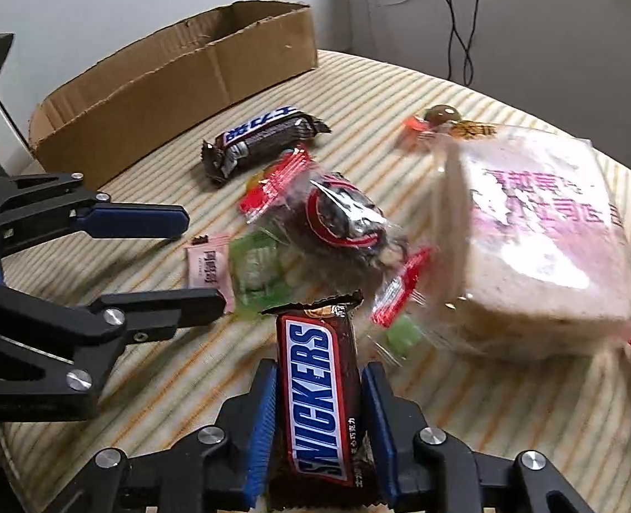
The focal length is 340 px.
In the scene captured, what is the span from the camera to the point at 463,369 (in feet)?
0.391

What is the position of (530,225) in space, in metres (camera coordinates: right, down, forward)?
(0.084, -0.014, 0.115)

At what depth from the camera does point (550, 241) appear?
0.109m

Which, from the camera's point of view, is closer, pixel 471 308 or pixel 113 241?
pixel 471 308

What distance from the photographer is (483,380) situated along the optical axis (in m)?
0.115

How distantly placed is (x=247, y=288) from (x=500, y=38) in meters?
0.559

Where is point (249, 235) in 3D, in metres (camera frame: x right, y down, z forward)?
(-0.033, -0.011, 0.171)

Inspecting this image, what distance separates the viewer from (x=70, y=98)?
0.274 m

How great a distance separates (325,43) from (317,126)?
51.5cm

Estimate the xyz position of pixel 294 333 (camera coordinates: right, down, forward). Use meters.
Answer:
(-0.007, 0.025, 0.111)

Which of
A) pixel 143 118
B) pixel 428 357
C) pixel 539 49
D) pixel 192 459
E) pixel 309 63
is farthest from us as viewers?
pixel 539 49

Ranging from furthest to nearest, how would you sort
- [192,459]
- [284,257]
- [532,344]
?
1. [284,257]
2. [532,344]
3. [192,459]

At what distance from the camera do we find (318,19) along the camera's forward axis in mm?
540

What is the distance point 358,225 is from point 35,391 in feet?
0.410

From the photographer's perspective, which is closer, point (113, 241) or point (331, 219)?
point (331, 219)

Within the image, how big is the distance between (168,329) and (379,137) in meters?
0.170

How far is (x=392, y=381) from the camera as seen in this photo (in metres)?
0.121

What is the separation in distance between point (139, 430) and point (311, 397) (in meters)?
0.080

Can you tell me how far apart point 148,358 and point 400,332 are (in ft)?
0.356

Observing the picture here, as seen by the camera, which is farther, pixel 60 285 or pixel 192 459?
pixel 60 285

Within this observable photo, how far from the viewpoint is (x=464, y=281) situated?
10.9 cm

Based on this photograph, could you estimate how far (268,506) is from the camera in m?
0.095

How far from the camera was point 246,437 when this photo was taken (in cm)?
7.4
